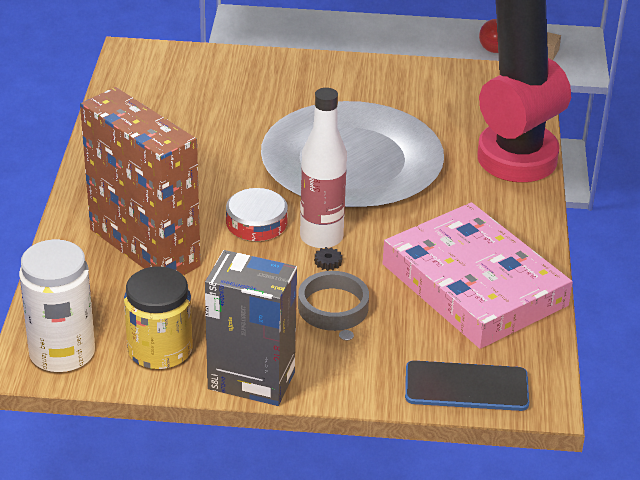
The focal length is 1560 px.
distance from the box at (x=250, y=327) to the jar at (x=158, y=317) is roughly 13 centimeters
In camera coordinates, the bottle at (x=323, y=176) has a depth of 206 centimeters.
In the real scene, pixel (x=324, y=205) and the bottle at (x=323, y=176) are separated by 5 centimeters, point to point.
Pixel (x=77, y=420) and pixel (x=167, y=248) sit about 111 centimeters from each other.
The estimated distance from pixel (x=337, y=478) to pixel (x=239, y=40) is 110 centimeters.
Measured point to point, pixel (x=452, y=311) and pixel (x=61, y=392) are 50 centimeters apart.
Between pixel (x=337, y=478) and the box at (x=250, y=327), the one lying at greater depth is pixel (x=337, y=478).
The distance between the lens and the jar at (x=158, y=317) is 187 centimeters.
